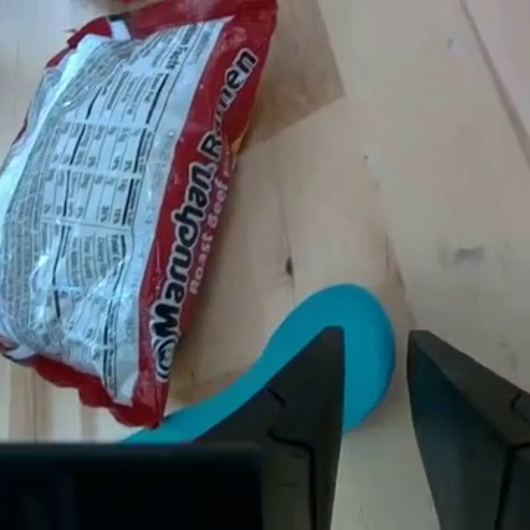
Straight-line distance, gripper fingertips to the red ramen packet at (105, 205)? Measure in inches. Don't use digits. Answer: Four inches.
